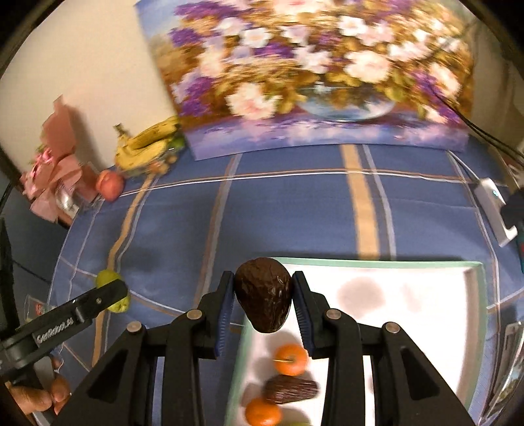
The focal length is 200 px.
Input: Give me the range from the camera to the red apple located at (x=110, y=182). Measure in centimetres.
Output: about 39.8 cm
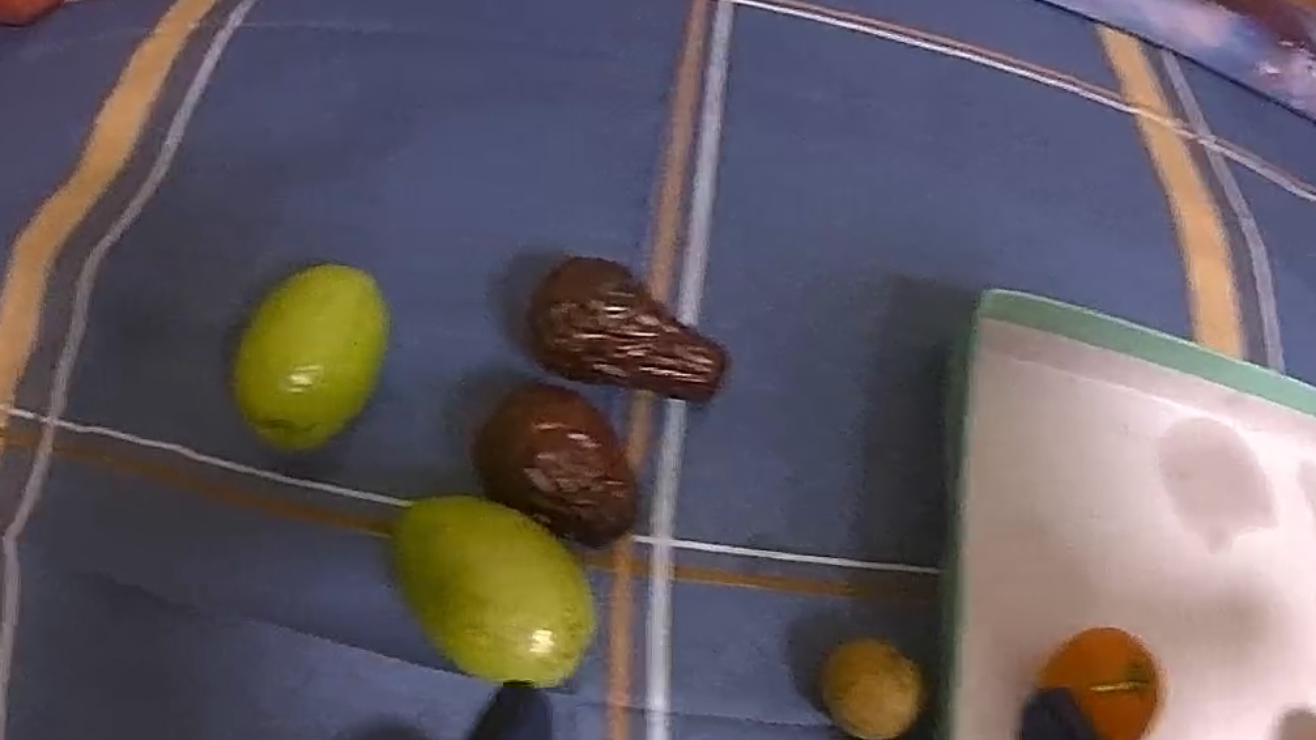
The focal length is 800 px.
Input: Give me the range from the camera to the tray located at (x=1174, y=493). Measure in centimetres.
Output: about 25.0 cm
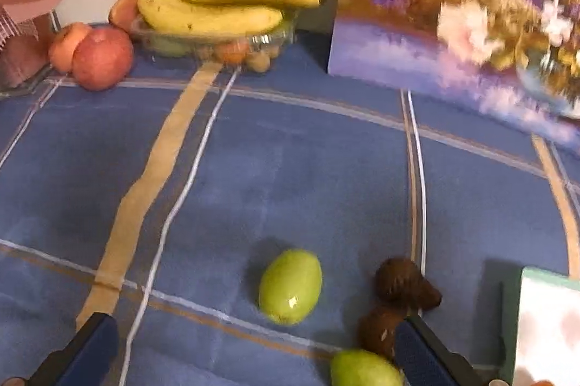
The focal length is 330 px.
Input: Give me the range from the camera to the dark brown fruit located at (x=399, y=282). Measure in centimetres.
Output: about 20.4 cm
